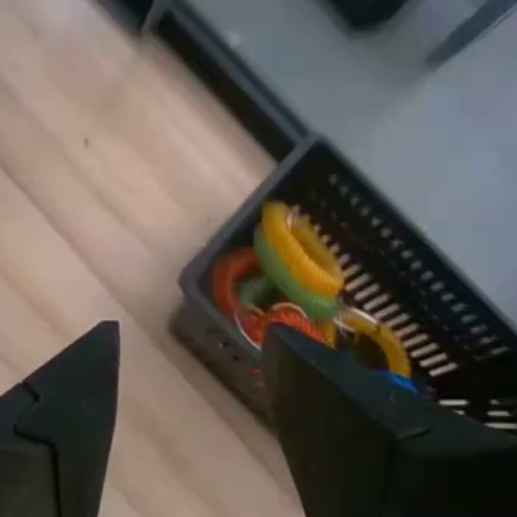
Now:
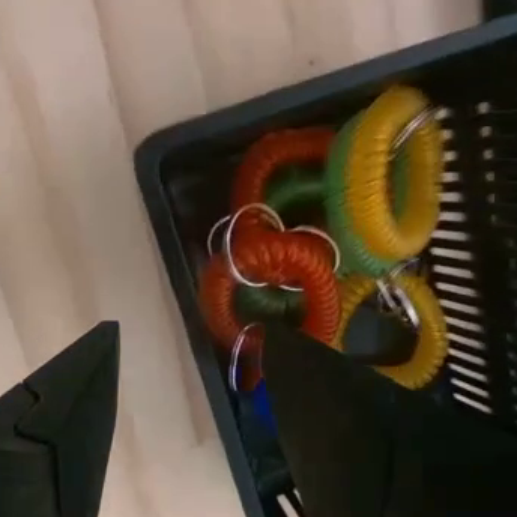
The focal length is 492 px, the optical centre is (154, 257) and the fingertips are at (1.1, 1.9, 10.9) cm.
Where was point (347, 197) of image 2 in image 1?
[289, 265]
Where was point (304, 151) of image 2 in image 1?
[242, 262]
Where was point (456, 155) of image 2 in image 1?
[320, 227]
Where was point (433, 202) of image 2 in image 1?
[330, 251]
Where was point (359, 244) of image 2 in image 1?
[312, 294]
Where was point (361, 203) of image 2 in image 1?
[298, 265]
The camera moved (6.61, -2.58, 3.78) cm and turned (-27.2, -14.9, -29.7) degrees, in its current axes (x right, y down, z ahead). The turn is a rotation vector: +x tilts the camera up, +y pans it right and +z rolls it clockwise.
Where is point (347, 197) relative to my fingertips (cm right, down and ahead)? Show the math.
Same point in image 1: (289, 265)
Lens distortion: small
Corrected for the turn = (289, 265) rotated by (27.2, 14.9, 29.7) degrees = (494, 134)
Disparity in x = 494 - 347 = 147 px
Pixels from centre = 494 - 154 = 340 px
Depth = (focal length * move right - pixels from centre * move ahead) / disparity = (492 * 6.61 - 340 * 3.78) / 147 = (3252.12 - 1285.2) / 147 = 1966.92 / 147 = 13.4 cm
Right of the camera = (x - centre x) * depth / focal length = (347 - 154) * 13.4 / 492 = 5.3 cm
Down from the camera = (y - centre y) * depth / focal length = (197 - 257) * 13.4 / 492 = -1.6 cm
Offset = (right, down, depth) - fingertips = (5.3, -1.6, 13.4) - (1.1, 1.9, 10.9) = (4.2, -3.5, 2.5) cm
Is that point where the fingertips would close? no
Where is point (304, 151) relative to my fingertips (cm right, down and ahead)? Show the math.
Same point in image 1: (242, 262)
Lens distortion: small
Corrected for the turn = (242, 262) rotated by (27.2, 14.9, 29.7) degrees = (445, 103)
Disparity in x = 445 - 304 = 141 px
Pixels from centre = 445 - 154 = 291 px
Depth = (focal length * move right - pixels from centre * move ahead) / disparity = (492 * 6.61 - 291 * 3.78) / 141 = (3252.12 - 1099.98) / 141 = 2152.14 / 141 = 15.3 cm
Right of the camera = (x - centre x) * depth / focal length = (304 - 154) * 15.3 / 492 = 4.7 cm
Down from the camera = (y - centre y) * depth / focal length = (151 - 257) * 15.3 / 492 = -3.3 cm
Offset = (right, down, depth) - fingertips = (4.7, -3.3, 15.3) - (1.1, 1.9, 10.9) = (3.6, -5.2, 4.4) cm
Is that point where the fingertips would close? no
